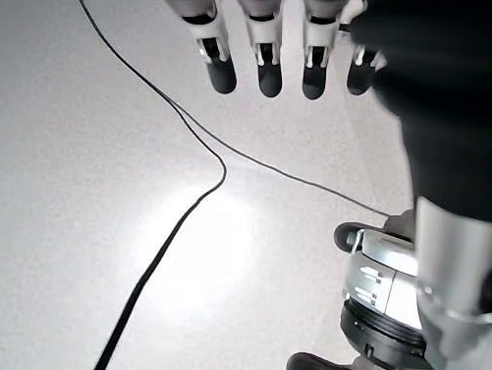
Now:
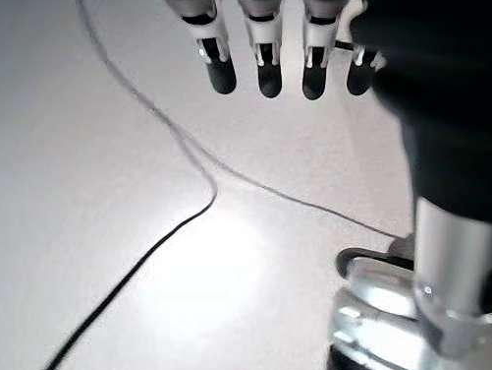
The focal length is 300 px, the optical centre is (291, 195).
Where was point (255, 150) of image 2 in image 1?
[257, 129]
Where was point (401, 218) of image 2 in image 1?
[396, 196]
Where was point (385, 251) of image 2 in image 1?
[381, 226]
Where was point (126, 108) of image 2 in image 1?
[125, 85]
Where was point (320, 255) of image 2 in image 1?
[319, 229]
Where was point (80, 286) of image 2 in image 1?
[87, 261]
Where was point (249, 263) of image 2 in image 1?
[252, 239]
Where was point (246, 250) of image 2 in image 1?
[248, 227]
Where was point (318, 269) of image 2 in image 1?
[318, 242]
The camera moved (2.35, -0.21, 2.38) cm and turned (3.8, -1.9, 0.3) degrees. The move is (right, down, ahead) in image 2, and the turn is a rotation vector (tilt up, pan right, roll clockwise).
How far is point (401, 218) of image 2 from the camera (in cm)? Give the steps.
Same point in image 1: (396, 196)
Lens distortion: small
With the camera's turn undone = (396, 196) rotated by (-3.8, 1.9, -0.3) degrees = (408, 215)
Parallax in x = 408 - 401 = 7 px, too small to triangulate
Estimated depth ≈ 58.0 cm
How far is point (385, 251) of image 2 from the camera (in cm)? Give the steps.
Same point in image 1: (381, 226)
Lens distortion: small
With the camera's turn undone = (381, 226) rotated by (-3.8, 1.9, -0.3) degrees = (393, 246)
Parallax in x = 393 - 385 = 8 px, too small to triangulate
Estimated depth ≈ 56.4 cm
